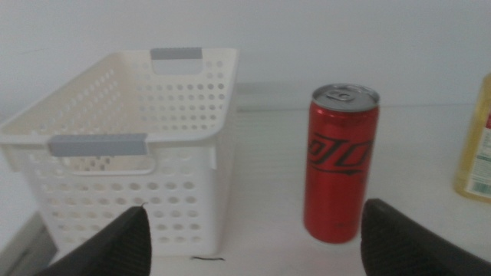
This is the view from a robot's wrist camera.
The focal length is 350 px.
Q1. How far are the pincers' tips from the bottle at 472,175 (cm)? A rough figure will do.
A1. 36 centimeters.

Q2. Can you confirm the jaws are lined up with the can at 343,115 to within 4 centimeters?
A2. No.

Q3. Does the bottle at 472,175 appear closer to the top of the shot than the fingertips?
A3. Yes.

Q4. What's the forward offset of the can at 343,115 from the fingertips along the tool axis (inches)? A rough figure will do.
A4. 6 inches.

